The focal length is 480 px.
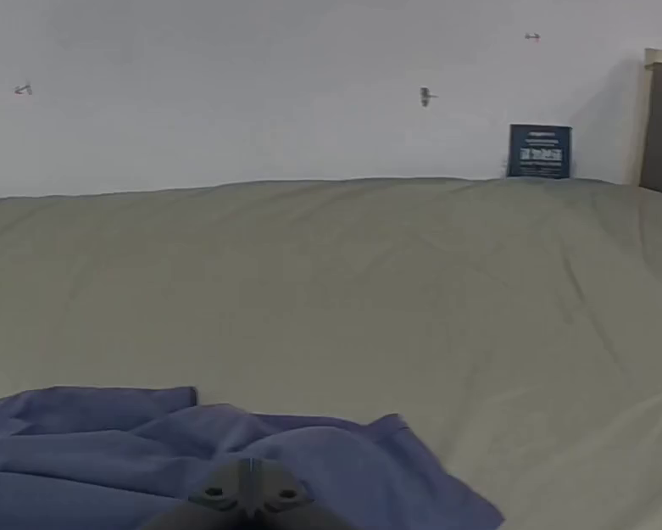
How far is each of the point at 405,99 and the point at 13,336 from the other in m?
0.93

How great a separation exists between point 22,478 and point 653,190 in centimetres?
131.0

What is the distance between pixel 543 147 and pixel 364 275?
2.512 feet

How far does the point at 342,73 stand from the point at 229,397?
83.2 centimetres

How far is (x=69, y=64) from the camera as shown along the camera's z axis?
38.03 inches

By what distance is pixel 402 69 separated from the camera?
3.425ft

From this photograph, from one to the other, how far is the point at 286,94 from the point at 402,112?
0.27 m

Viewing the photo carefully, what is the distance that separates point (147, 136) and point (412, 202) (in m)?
0.63

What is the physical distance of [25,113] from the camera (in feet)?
3.28

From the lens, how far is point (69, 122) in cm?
102.6

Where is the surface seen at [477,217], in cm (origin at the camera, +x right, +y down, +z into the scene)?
(26.4, -8.3, 84.1)

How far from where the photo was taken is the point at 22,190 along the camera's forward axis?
108.6 centimetres

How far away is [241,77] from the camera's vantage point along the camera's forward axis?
1022mm

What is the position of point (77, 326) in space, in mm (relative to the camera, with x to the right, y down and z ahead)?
(-300, 76, 517)

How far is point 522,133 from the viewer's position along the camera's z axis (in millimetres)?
1123

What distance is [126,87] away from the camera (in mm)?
1005

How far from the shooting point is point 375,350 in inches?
19.73

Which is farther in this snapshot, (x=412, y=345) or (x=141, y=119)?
(x=141, y=119)

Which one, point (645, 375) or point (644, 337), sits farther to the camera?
point (644, 337)

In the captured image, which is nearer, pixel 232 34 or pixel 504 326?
pixel 504 326

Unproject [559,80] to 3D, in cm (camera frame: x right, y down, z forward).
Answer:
(58.0, -44.6, 107.2)

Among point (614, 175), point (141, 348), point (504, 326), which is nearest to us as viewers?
point (141, 348)

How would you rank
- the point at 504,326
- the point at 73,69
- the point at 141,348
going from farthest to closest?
the point at 73,69
the point at 504,326
the point at 141,348
